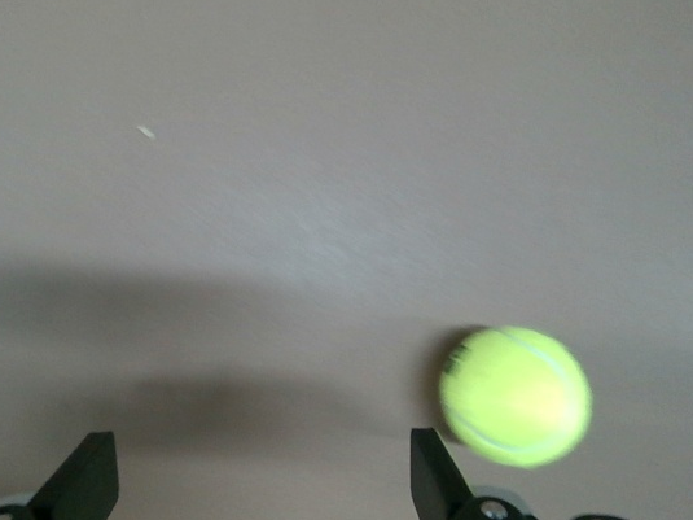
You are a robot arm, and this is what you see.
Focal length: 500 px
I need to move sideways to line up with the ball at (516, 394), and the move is 111 mm right.
